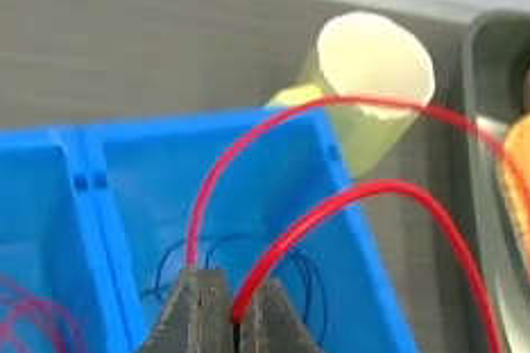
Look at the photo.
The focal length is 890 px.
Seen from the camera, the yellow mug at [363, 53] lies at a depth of 22.9 inches.
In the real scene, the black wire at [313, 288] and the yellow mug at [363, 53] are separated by 6.2 inches, point to point.
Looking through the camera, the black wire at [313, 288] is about 21.7 inches away.
